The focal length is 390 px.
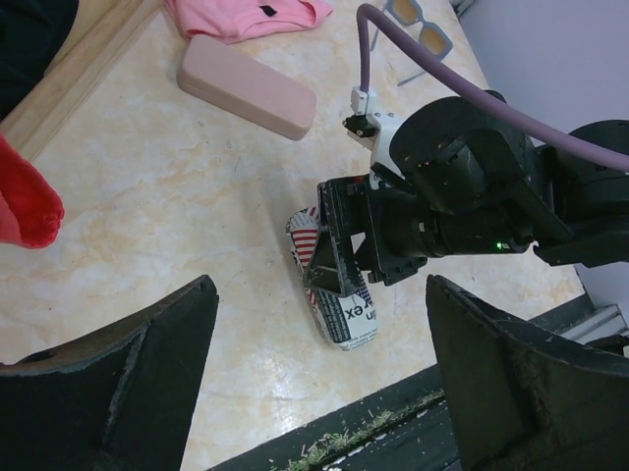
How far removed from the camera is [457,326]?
0.373 feet

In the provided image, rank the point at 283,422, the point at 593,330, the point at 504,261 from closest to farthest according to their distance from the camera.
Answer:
the point at 283,422
the point at 504,261
the point at 593,330

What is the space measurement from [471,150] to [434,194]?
0.04m

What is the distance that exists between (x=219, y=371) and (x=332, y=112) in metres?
0.37

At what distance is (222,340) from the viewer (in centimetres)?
36.1

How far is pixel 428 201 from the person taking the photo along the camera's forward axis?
250mm

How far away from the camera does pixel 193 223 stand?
1.272ft

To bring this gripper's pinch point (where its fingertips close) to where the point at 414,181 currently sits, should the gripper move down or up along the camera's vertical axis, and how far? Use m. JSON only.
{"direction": "up", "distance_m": 0.053}

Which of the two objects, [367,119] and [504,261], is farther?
[504,261]

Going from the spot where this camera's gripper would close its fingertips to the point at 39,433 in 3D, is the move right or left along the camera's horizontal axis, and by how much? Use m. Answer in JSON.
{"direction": "left", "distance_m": 0.045}

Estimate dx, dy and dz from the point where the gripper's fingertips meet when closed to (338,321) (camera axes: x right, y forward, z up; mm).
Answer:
(18, 241, -67)

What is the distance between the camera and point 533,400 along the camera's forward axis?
2.89 inches

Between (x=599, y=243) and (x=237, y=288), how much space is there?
0.982ft

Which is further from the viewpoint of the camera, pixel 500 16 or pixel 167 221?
pixel 500 16

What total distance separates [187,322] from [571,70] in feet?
2.88

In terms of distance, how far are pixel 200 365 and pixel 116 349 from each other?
2.13 inches

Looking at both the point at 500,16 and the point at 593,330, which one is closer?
the point at 593,330

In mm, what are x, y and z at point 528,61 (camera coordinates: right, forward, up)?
(437, 794, 366)

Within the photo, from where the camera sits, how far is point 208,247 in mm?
387

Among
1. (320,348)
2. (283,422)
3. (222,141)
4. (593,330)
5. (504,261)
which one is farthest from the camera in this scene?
(593,330)

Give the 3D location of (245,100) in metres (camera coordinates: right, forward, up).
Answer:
(-0.085, 0.437, 0.155)

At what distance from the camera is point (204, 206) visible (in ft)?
1.31

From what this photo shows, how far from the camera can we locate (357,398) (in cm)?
40.7

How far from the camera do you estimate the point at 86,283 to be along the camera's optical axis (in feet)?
1.06

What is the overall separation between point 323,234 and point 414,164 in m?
0.14

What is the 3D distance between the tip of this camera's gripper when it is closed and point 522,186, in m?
0.14

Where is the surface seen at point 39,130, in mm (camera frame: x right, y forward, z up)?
(-233, 316, 89)
